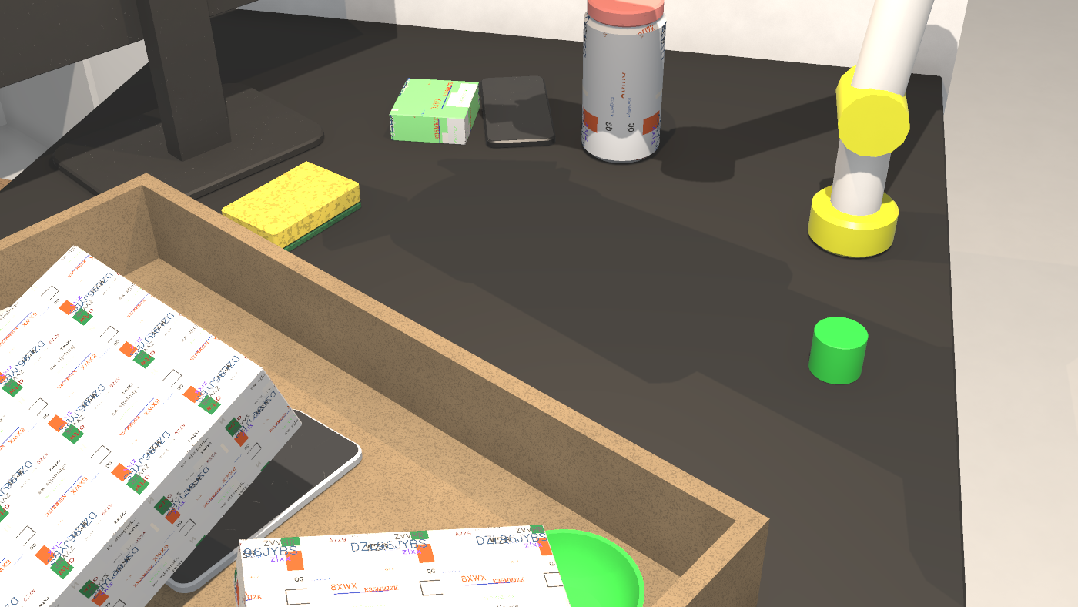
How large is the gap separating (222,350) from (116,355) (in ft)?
0.215

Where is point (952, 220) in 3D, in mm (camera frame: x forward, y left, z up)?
(2266, -767, 154)

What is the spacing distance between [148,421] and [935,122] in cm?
85.9

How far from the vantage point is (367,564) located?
640 millimetres

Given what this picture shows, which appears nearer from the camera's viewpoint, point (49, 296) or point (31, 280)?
point (49, 296)

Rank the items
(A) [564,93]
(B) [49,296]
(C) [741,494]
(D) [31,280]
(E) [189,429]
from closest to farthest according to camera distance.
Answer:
1. (E) [189,429]
2. (B) [49,296]
3. (C) [741,494]
4. (D) [31,280]
5. (A) [564,93]

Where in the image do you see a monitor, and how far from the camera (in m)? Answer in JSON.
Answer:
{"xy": [182, 87], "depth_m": 1.119}

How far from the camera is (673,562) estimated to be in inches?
29.43

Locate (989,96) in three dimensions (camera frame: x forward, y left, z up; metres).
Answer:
(2.668, -0.986, 0.452)

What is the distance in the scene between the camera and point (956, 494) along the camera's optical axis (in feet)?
2.654

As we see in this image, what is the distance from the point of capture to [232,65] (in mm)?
1343

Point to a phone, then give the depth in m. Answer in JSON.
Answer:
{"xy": [517, 112], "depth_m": 1.232}

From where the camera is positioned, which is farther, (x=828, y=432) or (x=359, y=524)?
(x=828, y=432)

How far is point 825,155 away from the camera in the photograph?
1.174m

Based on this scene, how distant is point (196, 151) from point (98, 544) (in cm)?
59.2

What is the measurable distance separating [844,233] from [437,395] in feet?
1.277

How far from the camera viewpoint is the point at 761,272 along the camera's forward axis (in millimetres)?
1017

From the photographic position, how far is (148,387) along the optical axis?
2.268 feet

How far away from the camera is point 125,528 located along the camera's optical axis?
649 mm
